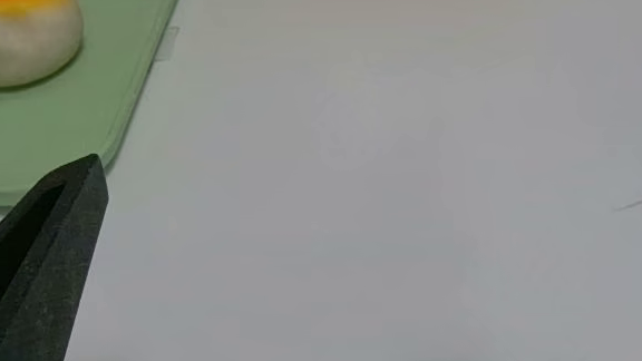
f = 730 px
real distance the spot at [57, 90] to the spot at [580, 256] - 22.4cm
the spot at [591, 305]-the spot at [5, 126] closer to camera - the spot at [591, 305]
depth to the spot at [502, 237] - 25.3cm
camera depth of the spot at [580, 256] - 24.6cm
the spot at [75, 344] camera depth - 21.8cm
